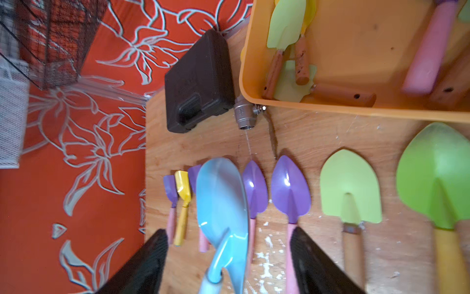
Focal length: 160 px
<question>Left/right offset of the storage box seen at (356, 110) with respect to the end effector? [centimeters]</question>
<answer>Right: 14.7 cm.</answer>
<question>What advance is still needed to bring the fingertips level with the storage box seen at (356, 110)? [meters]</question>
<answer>0.128 m.</answer>
